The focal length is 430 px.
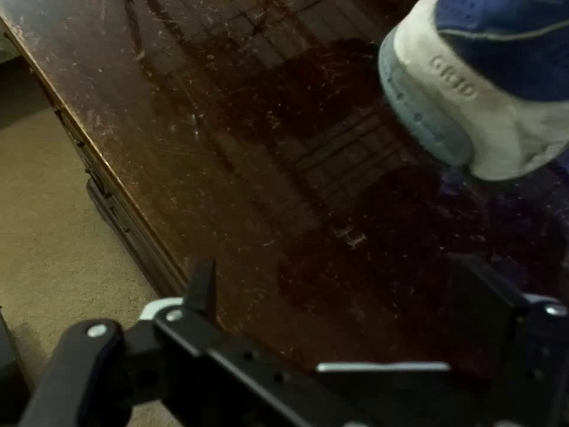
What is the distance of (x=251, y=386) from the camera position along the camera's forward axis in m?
0.081

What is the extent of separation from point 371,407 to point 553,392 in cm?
3.3

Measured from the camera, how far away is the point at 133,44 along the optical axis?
1.221ft

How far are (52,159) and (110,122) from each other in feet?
3.129

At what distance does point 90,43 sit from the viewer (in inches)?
14.42

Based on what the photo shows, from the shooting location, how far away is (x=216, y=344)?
0.094m

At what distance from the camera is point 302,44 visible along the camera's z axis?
40.0cm

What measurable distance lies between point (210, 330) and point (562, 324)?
0.286 ft

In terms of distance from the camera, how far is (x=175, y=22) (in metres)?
0.388

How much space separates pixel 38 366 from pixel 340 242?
0.948 meters

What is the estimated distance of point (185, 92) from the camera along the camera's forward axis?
361mm

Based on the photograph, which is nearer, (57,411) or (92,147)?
(57,411)

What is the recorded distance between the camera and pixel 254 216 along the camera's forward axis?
32.6 centimetres

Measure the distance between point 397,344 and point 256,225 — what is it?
0.129 metres

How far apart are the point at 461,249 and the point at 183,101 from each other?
0.249m

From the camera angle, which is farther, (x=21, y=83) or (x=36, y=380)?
(x=21, y=83)

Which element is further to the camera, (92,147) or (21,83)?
(21,83)

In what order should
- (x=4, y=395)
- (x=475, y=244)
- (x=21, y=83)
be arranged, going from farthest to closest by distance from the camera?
1. (x=21, y=83)
2. (x=4, y=395)
3. (x=475, y=244)

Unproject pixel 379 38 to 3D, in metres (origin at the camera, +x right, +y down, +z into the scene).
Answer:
(0.088, -0.164, 0.416)

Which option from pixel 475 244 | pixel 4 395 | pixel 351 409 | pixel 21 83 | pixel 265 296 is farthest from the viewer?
pixel 21 83

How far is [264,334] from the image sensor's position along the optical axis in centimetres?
29.2

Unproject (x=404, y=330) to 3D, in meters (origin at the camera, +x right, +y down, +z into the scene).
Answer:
(0.083, 0.081, 0.308)

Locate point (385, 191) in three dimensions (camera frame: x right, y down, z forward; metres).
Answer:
(0.079, -0.018, 0.351)
